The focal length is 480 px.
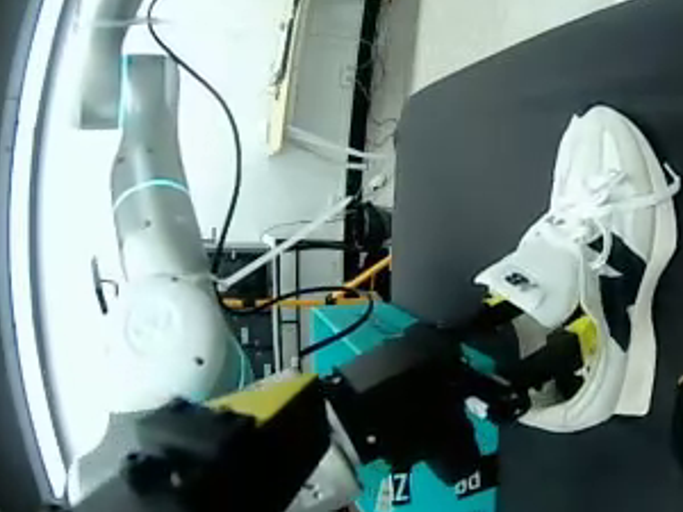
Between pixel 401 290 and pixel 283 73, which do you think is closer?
pixel 401 290

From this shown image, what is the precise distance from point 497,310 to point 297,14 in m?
2.763

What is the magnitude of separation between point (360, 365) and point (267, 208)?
122.50 inches

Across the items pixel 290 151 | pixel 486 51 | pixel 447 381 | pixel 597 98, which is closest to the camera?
pixel 447 381

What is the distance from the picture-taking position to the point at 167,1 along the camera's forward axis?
9.776 feet

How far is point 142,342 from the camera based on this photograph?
1.013ft

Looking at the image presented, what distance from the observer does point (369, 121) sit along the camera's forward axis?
3419 mm

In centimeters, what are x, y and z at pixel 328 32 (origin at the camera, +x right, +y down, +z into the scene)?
(-17.5, -165.8, 337.7)

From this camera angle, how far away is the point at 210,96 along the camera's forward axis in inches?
124.03

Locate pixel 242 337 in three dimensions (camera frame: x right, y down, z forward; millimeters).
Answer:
(-659, 521, 3039)

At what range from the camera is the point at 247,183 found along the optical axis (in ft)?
10.799

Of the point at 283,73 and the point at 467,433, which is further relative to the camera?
the point at 283,73

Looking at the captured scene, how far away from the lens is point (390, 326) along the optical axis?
769mm

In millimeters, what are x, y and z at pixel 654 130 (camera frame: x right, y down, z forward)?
(264, -108, 338)

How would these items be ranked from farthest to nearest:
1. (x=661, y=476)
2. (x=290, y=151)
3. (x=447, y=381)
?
1. (x=290, y=151)
2. (x=661, y=476)
3. (x=447, y=381)

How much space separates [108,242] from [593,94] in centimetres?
324.1

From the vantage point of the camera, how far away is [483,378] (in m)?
0.298

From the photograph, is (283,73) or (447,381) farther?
(283,73)

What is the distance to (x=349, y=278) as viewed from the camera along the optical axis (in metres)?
3.590

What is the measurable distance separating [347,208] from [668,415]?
324.8 centimetres

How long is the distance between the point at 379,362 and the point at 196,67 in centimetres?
328.8

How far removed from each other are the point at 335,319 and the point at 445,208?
10.32 inches

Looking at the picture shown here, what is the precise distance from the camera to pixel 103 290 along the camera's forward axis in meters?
2.382
